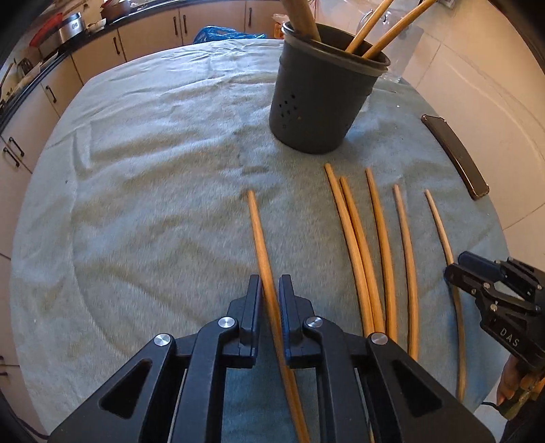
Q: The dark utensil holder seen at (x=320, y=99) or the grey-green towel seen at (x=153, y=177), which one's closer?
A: The dark utensil holder
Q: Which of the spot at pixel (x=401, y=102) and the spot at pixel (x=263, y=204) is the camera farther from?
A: The spot at pixel (x=401, y=102)
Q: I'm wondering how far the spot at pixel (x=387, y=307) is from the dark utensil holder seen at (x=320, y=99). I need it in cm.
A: 15.4 cm
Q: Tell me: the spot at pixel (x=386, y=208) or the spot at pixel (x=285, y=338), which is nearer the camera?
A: The spot at pixel (x=285, y=338)
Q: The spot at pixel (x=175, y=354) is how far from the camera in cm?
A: 6.3 cm
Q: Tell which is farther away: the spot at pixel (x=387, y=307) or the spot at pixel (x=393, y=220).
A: The spot at pixel (x=393, y=220)
